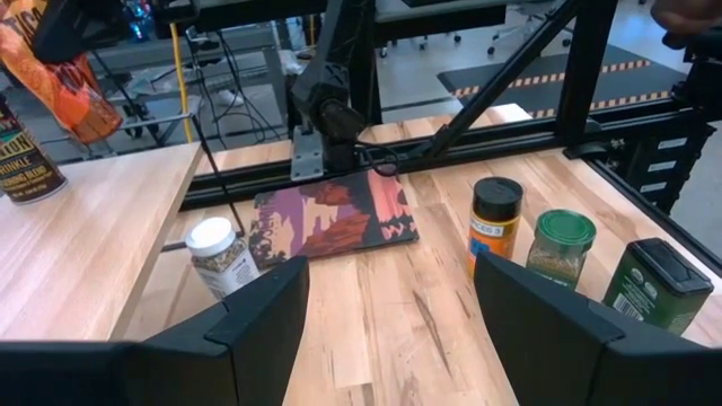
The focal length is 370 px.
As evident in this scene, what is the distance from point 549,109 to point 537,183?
2.029m

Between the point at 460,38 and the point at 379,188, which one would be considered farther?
the point at 460,38

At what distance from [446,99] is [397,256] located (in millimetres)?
2372

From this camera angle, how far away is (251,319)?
0.214 feet

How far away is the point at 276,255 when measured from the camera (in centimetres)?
45.6

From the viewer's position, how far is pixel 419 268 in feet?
1.378

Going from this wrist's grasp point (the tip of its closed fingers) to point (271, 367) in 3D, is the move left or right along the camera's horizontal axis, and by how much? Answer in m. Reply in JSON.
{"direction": "left", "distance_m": 0.029}

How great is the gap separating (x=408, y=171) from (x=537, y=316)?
1.672ft

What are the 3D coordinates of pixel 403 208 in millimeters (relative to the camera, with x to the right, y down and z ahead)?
(53, 2, 491)

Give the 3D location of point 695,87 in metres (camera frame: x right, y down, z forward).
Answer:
(0.529, -0.191, 0.578)

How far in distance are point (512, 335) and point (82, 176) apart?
455 millimetres

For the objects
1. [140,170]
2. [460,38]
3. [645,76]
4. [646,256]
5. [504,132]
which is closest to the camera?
[646,256]

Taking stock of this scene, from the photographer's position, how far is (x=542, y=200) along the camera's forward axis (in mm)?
489

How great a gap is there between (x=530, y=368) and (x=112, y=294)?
265 mm

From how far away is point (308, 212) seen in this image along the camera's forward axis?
20.17 inches

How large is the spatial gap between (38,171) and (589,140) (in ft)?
2.337

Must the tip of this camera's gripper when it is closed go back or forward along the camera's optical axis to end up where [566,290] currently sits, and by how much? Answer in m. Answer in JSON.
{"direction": "back", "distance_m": 0.031}

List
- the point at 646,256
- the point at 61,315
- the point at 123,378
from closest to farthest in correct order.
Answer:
1. the point at 123,378
2. the point at 61,315
3. the point at 646,256

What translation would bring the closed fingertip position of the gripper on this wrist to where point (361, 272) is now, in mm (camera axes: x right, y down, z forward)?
(-13, 57, 317)

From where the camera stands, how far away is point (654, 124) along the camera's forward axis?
0.570 m

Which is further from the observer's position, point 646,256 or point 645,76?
point 645,76

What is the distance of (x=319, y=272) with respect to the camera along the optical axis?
17.12 inches

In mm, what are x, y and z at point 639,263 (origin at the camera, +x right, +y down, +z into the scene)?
(229, 47, 301)

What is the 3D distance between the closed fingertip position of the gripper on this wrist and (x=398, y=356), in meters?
0.261

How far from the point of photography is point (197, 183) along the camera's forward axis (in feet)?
1.966

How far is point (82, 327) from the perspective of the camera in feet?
0.735

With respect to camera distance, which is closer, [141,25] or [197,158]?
[141,25]
